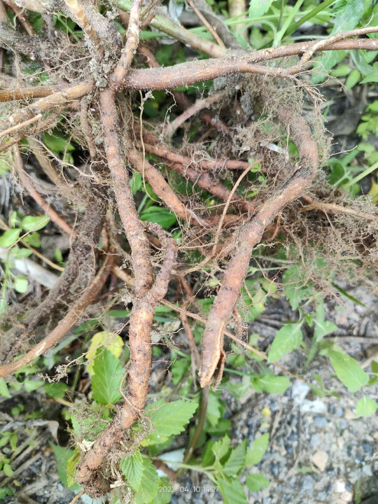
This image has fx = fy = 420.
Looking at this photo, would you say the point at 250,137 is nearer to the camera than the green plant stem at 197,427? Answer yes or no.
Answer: yes
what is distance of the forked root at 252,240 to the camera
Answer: I'd say 29.5cm.
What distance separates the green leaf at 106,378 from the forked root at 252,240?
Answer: Straight line: 17.6cm.
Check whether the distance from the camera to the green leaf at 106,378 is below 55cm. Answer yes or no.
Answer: yes
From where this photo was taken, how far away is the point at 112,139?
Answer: Looks like 32.0cm.
